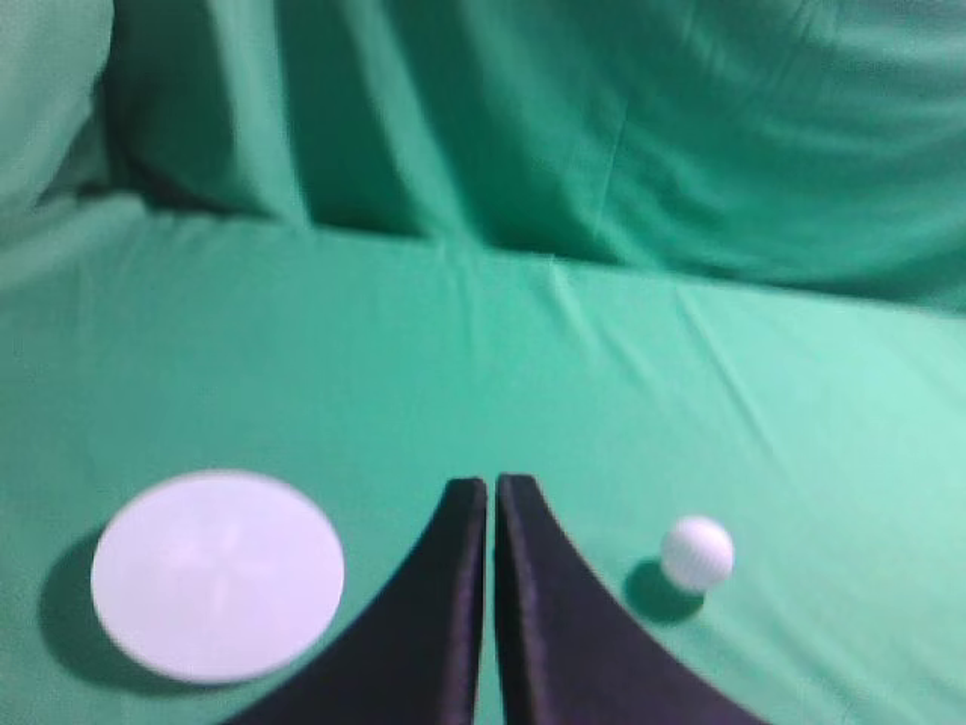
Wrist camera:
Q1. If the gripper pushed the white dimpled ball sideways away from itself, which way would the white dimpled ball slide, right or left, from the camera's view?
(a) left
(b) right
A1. b

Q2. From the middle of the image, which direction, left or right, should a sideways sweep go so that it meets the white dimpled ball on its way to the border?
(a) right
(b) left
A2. a

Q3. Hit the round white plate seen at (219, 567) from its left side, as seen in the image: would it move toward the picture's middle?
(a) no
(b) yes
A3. b

